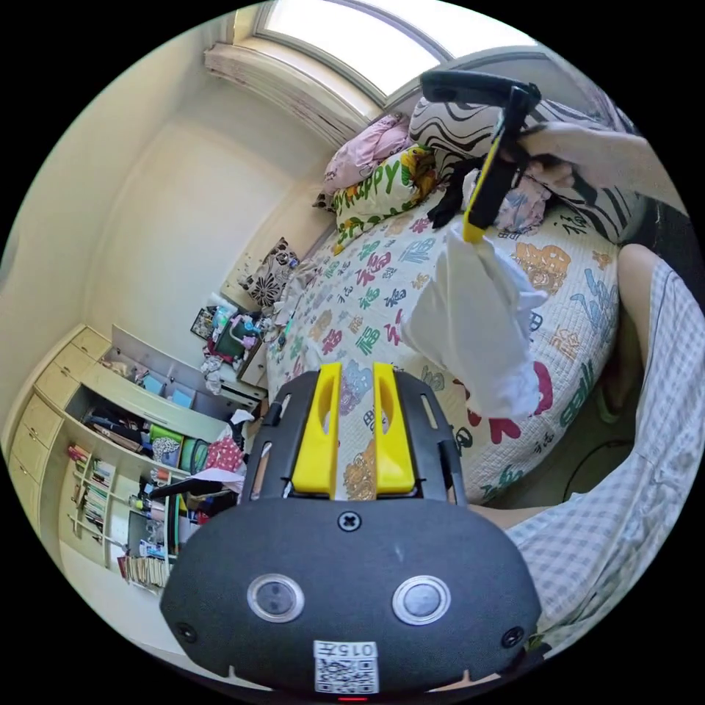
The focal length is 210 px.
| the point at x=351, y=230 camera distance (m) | 1.40 |
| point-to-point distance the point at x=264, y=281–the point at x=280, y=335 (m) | 0.76 |
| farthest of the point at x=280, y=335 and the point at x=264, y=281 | point at x=264, y=281 |
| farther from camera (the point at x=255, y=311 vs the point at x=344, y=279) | point at x=255, y=311 |
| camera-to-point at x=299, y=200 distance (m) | 1.86 |
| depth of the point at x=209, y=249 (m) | 1.83 |
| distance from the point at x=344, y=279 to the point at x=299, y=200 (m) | 1.55 |
